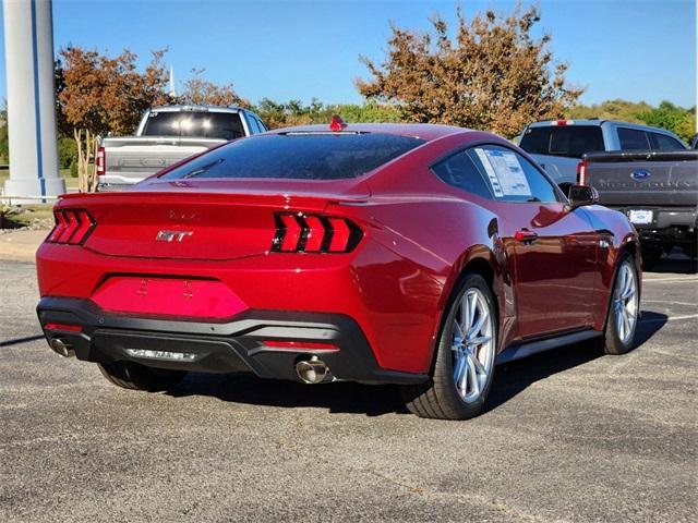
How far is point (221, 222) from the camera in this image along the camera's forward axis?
4520mm

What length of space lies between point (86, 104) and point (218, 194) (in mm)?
35229

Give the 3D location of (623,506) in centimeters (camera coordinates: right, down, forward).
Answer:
(103, 92, 382)

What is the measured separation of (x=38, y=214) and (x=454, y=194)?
771 inches

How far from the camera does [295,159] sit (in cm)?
528

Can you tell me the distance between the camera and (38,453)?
4.40 metres

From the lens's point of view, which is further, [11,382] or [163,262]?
[11,382]

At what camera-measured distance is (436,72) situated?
3222 centimetres

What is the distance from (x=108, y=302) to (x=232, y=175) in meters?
0.96

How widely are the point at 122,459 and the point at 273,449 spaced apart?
656 mm

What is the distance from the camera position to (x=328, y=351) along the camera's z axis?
4.34 m

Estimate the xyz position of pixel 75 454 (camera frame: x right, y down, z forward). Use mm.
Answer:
(-1181, 837, 4387)

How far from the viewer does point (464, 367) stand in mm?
5160

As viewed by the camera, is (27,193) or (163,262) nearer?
(163,262)

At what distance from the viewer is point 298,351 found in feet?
14.2

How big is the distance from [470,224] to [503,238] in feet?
1.39

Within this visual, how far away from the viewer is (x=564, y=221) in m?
6.41

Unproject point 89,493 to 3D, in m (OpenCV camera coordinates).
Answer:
(-0.99, 0.88, 3.86)

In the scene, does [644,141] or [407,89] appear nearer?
[644,141]

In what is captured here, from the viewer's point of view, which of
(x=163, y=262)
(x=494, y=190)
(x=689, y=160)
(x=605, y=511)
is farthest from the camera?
(x=689, y=160)

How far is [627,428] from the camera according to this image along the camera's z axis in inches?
198

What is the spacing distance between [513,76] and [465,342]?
27.6 meters

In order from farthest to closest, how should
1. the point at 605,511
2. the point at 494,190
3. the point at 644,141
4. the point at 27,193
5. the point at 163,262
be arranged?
the point at 27,193 → the point at 644,141 → the point at 494,190 → the point at 163,262 → the point at 605,511
